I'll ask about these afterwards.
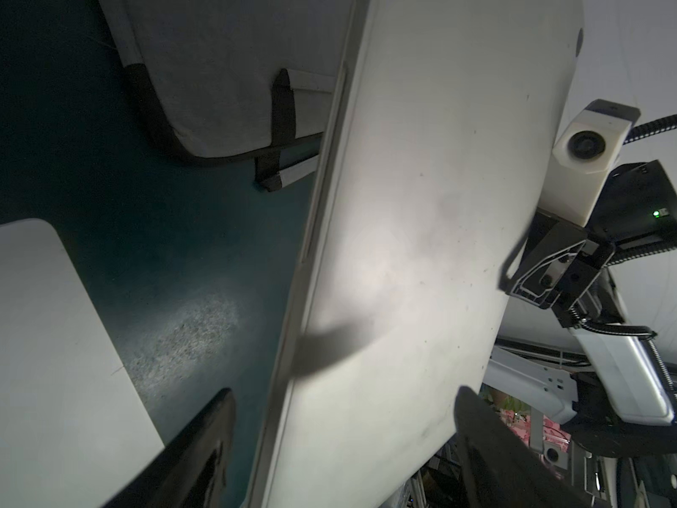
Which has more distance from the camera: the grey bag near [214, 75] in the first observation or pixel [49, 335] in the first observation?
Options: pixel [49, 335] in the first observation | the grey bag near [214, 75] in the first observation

the grey bag near [214, 75] in the first observation

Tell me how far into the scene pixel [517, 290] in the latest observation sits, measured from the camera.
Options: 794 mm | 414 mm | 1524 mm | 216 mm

216 mm

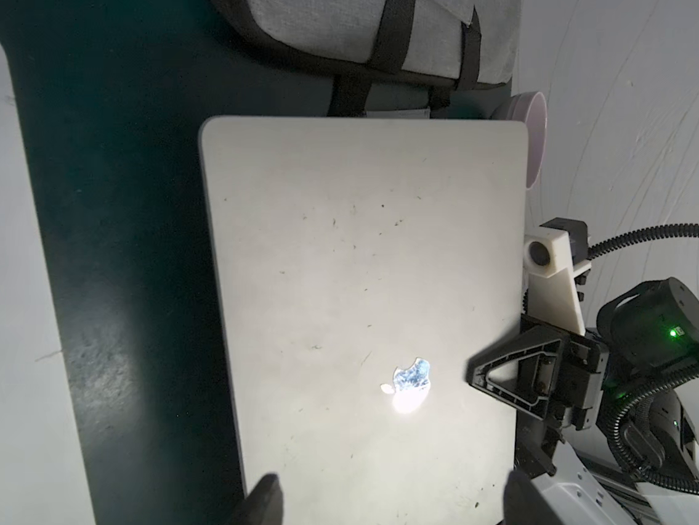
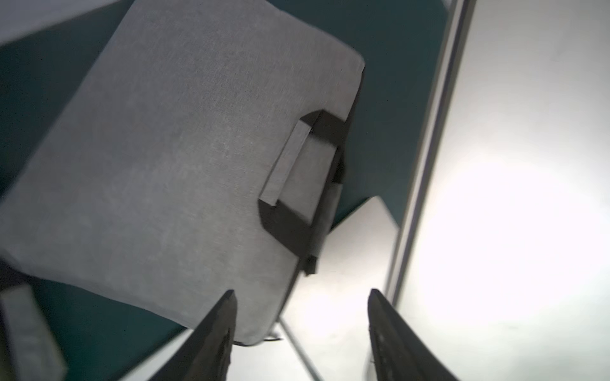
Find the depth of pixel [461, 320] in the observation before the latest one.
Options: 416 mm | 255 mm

255 mm

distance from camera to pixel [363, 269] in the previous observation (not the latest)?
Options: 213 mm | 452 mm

213 mm

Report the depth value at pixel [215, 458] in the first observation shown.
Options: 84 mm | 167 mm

84 mm

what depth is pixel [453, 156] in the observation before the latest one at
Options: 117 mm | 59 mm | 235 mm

235 mm

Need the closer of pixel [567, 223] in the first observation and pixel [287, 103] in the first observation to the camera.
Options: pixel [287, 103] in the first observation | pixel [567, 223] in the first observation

pixel [567, 223] in the first observation

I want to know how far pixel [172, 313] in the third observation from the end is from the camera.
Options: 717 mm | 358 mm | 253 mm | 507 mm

253 mm

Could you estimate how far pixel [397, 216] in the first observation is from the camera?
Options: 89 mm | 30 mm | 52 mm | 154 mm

89 mm

